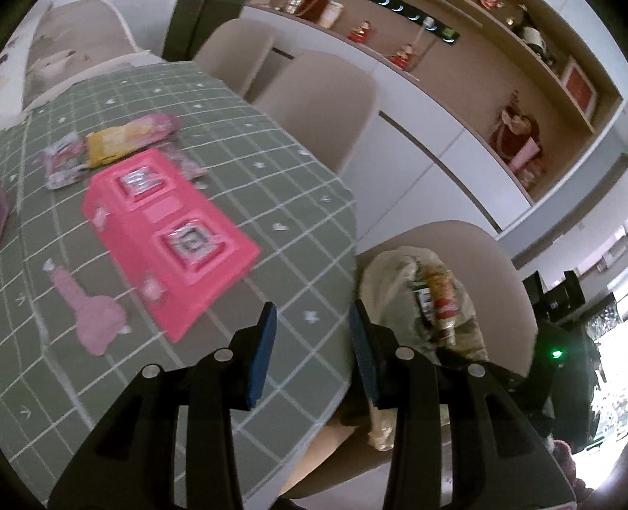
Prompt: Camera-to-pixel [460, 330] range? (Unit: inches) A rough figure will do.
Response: 13 in

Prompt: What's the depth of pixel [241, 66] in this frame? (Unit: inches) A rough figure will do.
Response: 30 in

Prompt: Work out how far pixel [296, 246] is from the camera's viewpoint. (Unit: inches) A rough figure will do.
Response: 11 in

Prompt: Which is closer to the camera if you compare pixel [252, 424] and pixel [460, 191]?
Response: Pixel [252, 424]

